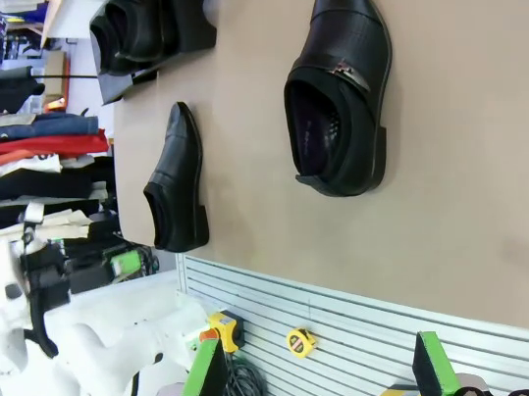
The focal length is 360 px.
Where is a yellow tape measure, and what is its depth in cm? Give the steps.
Pixel: (299, 339)
Edges: (288, 332), (311, 351)
Apparent span = sqrt((311 - 288)^2 + (351 - 332)^2) = 30 px
Real span: about 6.2 cm
Depth = focal length * real span / apparent span = 360 * 6.2 / 30 = 74.4 cm
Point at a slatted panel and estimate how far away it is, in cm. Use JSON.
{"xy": [394, 326], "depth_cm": 57.7}
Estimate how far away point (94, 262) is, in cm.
42.4
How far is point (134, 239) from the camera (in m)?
0.875
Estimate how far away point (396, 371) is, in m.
0.589
